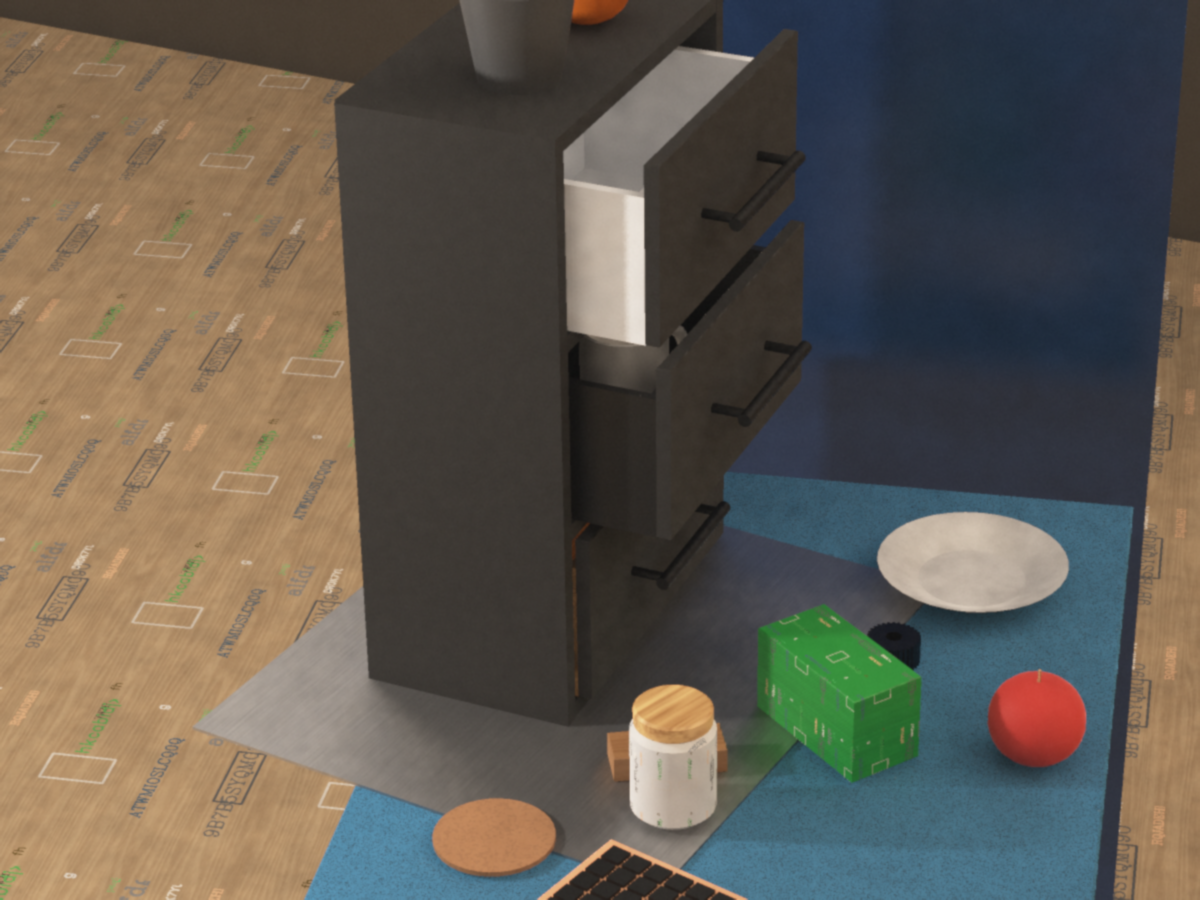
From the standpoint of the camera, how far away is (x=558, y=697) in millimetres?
2477

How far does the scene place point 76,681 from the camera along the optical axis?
4266mm

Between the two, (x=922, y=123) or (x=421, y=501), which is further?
(x=922, y=123)

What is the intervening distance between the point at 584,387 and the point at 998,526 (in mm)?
515

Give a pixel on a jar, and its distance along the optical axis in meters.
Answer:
(673, 757), 2.327 meters

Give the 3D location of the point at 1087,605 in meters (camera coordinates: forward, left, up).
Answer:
(2.636, -0.408, -0.130)

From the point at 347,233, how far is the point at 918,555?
0.62m

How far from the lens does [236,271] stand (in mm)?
5354

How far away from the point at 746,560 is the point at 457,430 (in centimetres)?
40.1

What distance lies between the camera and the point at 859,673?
241.2 cm

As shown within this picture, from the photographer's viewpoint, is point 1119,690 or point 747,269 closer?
point 747,269

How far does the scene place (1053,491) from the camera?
295.1 cm

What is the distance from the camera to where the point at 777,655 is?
2.46 metres

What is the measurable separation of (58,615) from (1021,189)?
2020mm

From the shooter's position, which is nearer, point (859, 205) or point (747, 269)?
point (747, 269)

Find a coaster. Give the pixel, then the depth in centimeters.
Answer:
(494, 837), 235.5 centimeters

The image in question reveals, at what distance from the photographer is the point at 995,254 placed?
9.330 ft

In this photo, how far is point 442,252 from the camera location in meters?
2.32

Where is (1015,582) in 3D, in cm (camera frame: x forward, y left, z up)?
(265.7, -35.1, -11.2)
